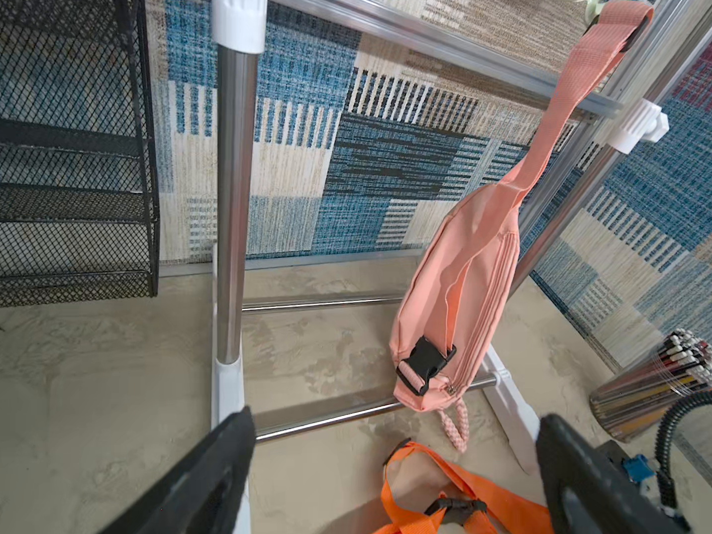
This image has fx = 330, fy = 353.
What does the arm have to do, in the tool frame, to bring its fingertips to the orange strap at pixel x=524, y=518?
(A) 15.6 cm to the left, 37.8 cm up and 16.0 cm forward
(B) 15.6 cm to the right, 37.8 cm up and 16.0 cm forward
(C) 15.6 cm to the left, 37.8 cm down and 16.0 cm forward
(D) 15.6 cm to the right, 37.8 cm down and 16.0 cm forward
(D) 15.6 cm to the right, 37.8 cm down and 16.0 cm forward
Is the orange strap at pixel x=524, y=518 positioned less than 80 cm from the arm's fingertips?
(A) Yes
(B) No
(A) Yes
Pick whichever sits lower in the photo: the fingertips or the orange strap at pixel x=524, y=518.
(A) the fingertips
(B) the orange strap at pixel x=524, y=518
(B) the orange strap at pixel x=524, y=518
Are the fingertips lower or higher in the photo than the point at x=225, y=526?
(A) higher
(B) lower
(A) higher
